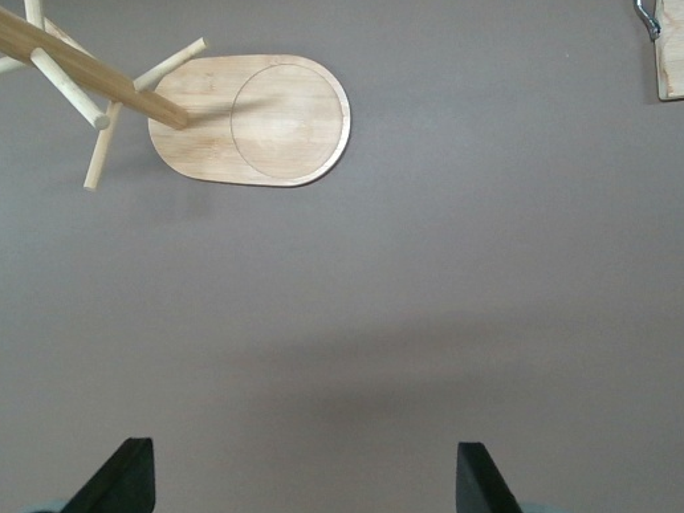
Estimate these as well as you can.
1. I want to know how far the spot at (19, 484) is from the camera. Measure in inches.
Roughly 23.6 inches from the viewpoint.
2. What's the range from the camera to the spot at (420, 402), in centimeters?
It's about 55.5 centimeters away.
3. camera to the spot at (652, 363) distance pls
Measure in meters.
Estimated at 0.533 meters.
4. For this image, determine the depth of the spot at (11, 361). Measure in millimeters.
The spot at (11, 361) sits about 589 millimeters away.
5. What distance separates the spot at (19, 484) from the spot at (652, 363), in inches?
Looks like 28.6 inches.
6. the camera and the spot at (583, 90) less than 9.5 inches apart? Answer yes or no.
no
